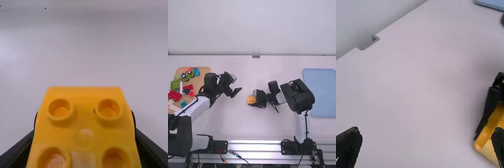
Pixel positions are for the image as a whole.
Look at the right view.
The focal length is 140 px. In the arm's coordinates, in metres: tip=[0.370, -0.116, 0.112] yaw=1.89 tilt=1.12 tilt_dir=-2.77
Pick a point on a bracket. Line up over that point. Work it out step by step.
Bracket: at (369, 42)
Going straight down, the gripper lands at: (435, 165)
Error right in the image ≈ -0.181 m
Error up in the image ≈ 0.316 m
Image right, in the arm's axes = (cos(yaw), sin(yaw)) = (cos(1.89), sin(1.89)) = (-0.314, 0.949)
Image up, in the arm's axes = (-sin(yaw), cos(yaw)) = (-0.949, -0.314)
Move = error right · image right + error up · image up = -0.181 · (-0.314, 0.949) + 0.316 · (-0.949, -0.314) = (-0.243, -0.271) m
Goal = tip + move = (0.370, -0.116) + (-0.243, -0.271) = (0.127, -0.387) m
Length of the move = √((-0.243)² + (-0.271)²) = 0.364 m
Lined up before moving (within 0.02 m)? 0.364 ≥ 0.02, so no
